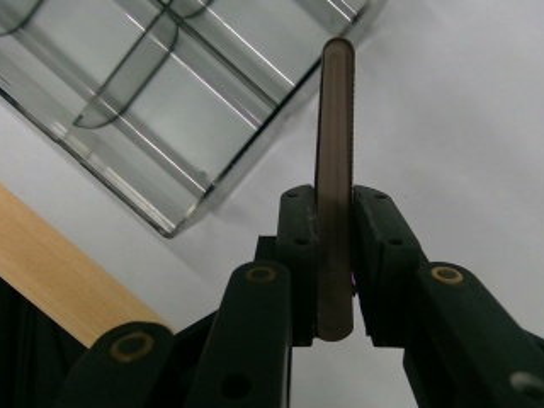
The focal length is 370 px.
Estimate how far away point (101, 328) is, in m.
0.203
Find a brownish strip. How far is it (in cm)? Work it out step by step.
Pixel: (334, 172)
Opposite edges: (333, 340), (335, 39)
Span in the image = sqrt((335 - 333)^2 + (340 - 39)^2) = 301 px
True span ≈ 6.9 cm
Depth = focal length * true span / span in the image = 370 * 6.9 / 301 = 8.5 cm
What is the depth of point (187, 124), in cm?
16.9
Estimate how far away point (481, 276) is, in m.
0.174
